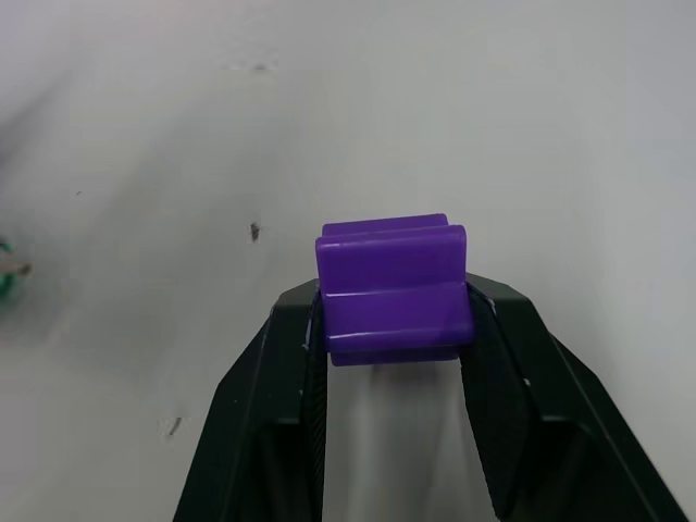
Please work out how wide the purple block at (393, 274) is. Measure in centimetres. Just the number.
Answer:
2.8
